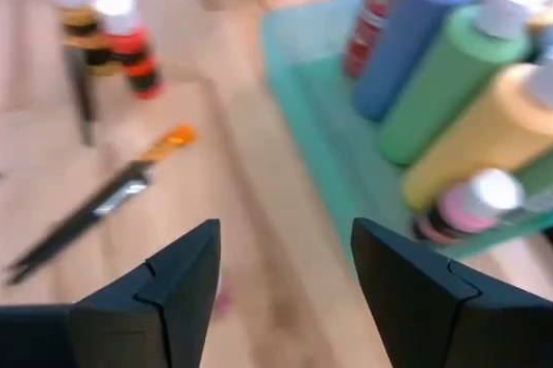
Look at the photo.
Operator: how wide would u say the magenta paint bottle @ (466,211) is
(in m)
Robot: 0.033 m.
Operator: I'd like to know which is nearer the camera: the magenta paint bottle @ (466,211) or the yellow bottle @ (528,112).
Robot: The yellow bottle.
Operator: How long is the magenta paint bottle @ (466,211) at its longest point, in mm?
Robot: 82 mm.
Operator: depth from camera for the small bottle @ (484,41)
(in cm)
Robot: 19.4 cm.
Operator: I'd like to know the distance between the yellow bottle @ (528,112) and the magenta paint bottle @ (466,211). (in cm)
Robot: 6.5 cm.
